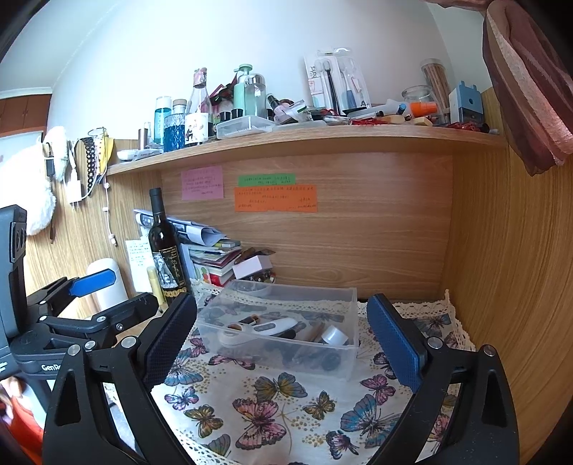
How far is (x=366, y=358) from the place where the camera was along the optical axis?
30.4 cm

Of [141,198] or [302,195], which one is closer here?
[302,195]

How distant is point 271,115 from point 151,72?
0.548m

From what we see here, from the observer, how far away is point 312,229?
503 mm

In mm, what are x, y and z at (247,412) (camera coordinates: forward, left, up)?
(224, 45, -234)

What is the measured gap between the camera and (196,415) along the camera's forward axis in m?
0.210

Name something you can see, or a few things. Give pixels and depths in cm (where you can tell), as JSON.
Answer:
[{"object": "clear plastic box", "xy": [287, 297]}, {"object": "butterfly cloth", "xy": [279, 404], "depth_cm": 23.7}, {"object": "wooden shelf", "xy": [304, 139], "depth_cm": 24.7}, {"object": "small white cylinder", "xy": [334, 336], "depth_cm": 32.2}, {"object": "dark wine bottle", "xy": [167, 250], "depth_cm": 42.0}]

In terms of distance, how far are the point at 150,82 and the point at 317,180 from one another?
2.138 feet

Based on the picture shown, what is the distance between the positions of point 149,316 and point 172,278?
338 mm

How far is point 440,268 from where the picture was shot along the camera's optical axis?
41.8 centimetres

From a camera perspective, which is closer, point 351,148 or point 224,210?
point 351,148

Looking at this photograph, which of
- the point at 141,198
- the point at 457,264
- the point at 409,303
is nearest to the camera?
the point at 457,264

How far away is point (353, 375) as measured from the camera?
275mm

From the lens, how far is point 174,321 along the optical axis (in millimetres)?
84

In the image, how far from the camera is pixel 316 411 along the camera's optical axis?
222 millimetres

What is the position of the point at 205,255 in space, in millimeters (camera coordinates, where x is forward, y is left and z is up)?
(473, 169, -41)

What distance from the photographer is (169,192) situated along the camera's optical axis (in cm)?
60.2

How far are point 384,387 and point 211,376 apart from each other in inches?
10.32
